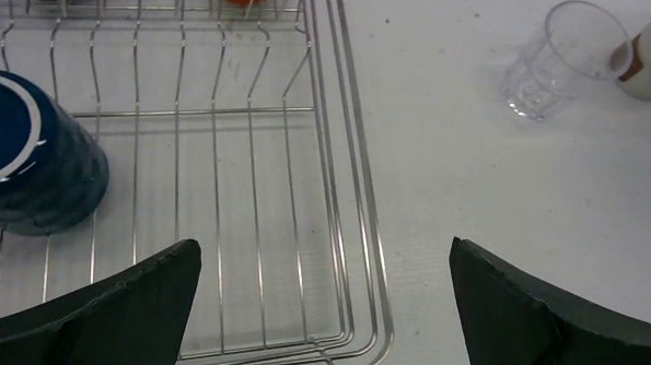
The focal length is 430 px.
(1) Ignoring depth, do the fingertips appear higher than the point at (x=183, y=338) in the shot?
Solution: Yes
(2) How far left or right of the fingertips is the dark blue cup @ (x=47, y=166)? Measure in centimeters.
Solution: 16.4 left
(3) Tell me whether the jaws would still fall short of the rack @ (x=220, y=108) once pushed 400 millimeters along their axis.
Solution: No
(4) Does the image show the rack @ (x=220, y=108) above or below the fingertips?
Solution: Above
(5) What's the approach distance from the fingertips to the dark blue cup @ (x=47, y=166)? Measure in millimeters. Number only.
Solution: 99
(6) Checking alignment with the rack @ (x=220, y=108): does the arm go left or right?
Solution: left
